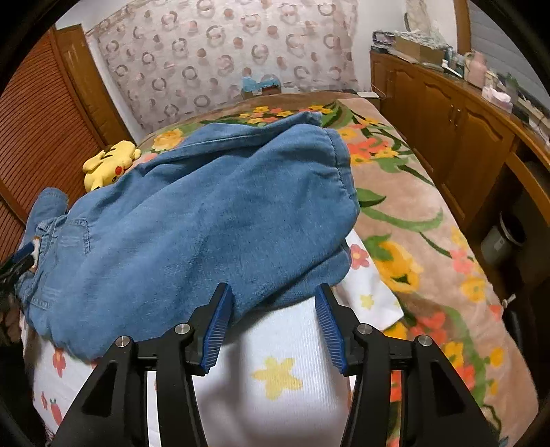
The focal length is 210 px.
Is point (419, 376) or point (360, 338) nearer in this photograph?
point (419, 376)

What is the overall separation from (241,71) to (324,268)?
1962 millimetres

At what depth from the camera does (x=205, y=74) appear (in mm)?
1423

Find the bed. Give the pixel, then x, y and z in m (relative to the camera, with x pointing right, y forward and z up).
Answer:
[413,220], at (0.353, 0.456, 0.044)

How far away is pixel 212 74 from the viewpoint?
143.1 cm

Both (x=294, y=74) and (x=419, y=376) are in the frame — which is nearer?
(x=419, y=376)

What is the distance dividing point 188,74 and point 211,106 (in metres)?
0.401

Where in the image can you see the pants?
(206, 220)

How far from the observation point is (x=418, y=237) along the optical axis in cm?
42.5

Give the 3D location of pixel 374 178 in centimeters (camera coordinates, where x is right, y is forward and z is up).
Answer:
(30.2, 56.6, 17.4)

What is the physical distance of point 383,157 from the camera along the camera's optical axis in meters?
0.623

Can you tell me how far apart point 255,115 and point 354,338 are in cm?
116.7

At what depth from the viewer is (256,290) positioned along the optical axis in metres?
0.124

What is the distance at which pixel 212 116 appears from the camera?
1114 mm

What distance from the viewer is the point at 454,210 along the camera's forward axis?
870mm

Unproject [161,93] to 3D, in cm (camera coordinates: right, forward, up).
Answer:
(-104.0, 150.0, 136.4)

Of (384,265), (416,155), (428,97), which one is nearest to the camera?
(384,265)

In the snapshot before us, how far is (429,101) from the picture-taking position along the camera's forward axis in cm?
81.1

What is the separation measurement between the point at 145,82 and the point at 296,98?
4.983 ft
